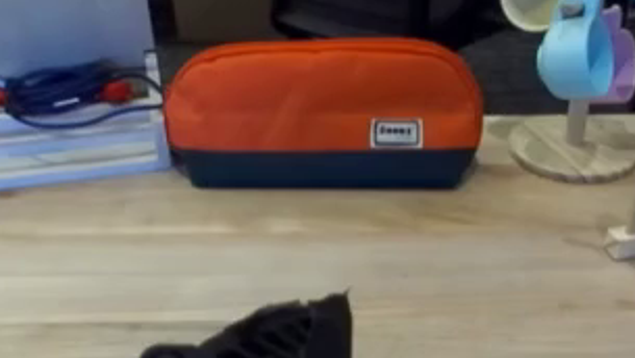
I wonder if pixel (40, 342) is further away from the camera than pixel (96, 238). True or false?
false

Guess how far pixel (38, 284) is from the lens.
48.0 centimeters

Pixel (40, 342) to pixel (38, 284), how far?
5.7 centimeters

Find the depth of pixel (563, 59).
51.6 centimeters

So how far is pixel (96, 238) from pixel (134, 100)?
14.7 centimeters

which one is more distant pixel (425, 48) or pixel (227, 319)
pixel (425, 48)

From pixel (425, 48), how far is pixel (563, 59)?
9.5 centimeters

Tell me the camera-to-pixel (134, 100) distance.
62.8 centimeters

